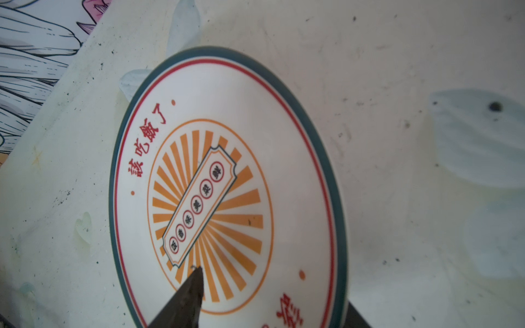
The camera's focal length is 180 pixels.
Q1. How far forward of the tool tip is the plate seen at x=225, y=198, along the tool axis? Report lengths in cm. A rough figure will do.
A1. About 3 cm.

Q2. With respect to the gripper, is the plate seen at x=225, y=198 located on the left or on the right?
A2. Left.

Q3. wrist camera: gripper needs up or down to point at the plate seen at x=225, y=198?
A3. Up.

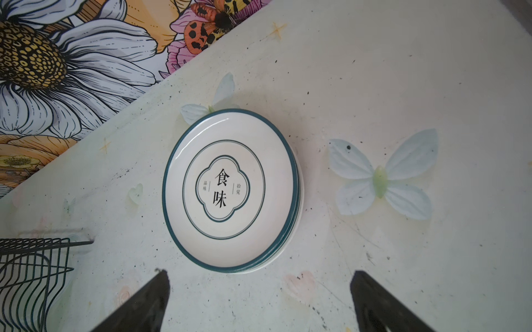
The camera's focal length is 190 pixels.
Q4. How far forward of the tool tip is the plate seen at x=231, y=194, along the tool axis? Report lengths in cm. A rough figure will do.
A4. About 14 cm.

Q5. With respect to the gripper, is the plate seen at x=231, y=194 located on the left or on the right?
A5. Left.

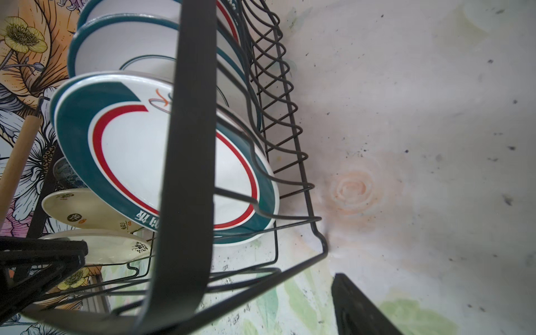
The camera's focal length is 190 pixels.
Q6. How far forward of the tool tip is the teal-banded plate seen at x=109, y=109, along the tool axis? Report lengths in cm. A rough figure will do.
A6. About 8 cm.

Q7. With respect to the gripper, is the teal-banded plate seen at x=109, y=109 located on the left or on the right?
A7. Left.

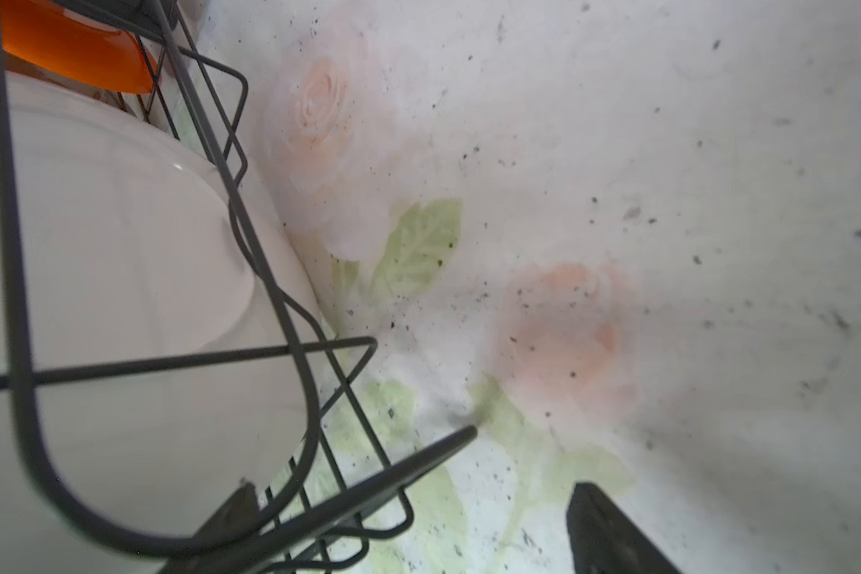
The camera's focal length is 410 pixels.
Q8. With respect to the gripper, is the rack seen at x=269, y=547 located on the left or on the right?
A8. Left.

